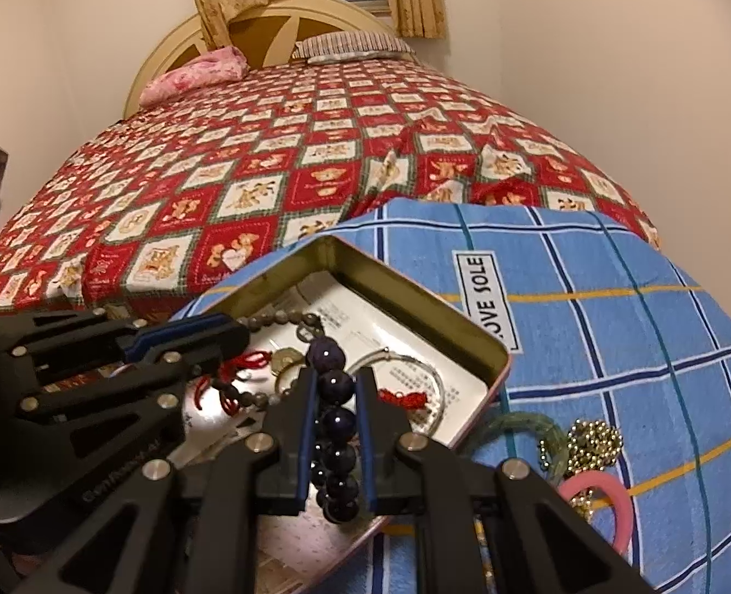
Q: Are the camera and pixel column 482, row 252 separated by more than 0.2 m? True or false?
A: True
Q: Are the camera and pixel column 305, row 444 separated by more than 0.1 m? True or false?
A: False
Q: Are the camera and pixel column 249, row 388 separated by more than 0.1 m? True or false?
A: True
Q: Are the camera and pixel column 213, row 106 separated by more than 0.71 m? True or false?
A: True
